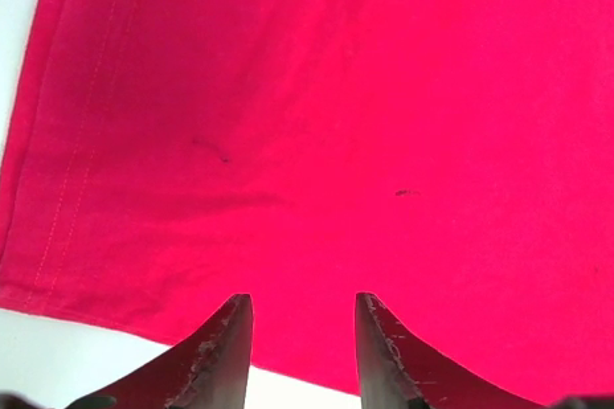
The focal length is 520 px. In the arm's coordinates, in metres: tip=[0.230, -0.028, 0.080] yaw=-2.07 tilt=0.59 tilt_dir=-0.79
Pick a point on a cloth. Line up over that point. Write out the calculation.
Cloth: pixel (459, 122)
Going straight down, the gripper lands at: (265, 227)
Gap right in the image ≈ 0.082 m
Gap up in the image ≈ 0.041 m
Image right, in the arm's axes = (cos(yaw), sin(yaw)) = (cos(-2.07), sin(-2.07)) = (-0.479, -0.878)
Image up, in the arm's axes = (-sin(yaw), cos(yaw)) = (0.878, -0.479)
Move = gap right × image right + gap up × image up = 0.082 × (-0.479, -0.878) + 0.041 × (0.878, -0.479) = (-0.003, -0.092) m
Goal = tip + move = (0.230, -0.028) + (-0.003, -0.092) = (0.227, -0.120) m
Length of the move = √((-0.003)² + (-0.092)²) = 0.092 m
Already lined up (within 0.02 m)? 0.092 ≥ 0.02, so no
